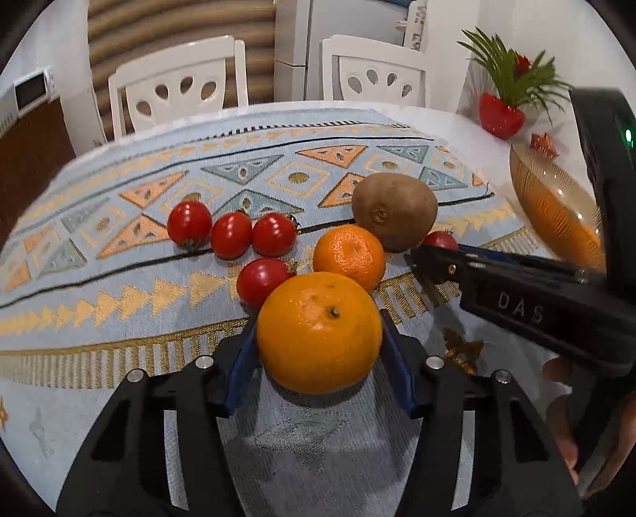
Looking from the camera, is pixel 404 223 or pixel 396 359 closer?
pixel 396 359

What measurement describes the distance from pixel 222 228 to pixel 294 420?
118 millimetres

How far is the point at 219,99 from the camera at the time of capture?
481 mm

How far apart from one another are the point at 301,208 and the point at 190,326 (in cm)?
12.3

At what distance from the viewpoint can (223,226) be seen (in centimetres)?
14.6

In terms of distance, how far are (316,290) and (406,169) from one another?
0.677 feet

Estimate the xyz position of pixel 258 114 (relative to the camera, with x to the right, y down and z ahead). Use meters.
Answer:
(-0.102, -0.239, 0.361)

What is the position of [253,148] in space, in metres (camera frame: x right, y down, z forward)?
(-0.071, -0.118, 0.248)

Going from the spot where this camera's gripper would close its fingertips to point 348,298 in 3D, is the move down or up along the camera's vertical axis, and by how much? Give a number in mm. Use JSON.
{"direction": "up", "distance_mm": 18}

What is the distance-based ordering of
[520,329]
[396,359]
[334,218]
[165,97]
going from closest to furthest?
[520,329] → [396,359] → [334,218] → [165,97]

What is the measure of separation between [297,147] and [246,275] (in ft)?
0.596

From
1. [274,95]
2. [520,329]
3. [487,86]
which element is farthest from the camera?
[274,95]

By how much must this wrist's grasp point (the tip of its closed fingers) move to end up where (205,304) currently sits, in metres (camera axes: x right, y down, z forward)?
(-0.067, -0.005, 0.003)

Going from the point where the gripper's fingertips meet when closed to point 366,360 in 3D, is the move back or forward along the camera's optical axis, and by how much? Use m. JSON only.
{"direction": "back", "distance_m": 0.041}

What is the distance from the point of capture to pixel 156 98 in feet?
1.354

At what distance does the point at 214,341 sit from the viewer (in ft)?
0.394

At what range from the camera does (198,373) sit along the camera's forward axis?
68 millimetres

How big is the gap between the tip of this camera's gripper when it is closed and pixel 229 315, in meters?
0.050

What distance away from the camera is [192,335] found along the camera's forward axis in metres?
0.121

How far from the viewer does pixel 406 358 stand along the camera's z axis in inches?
3.13

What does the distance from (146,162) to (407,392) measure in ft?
1.080

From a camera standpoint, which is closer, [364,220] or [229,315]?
[229,315]

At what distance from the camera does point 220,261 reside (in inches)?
6.13

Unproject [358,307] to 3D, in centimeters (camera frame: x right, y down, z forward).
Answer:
(1.6, 2.0, 9.4)

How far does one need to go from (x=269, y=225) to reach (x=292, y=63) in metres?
1.046

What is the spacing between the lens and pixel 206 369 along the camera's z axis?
0.229ft

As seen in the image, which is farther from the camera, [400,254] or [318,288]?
[400,254]
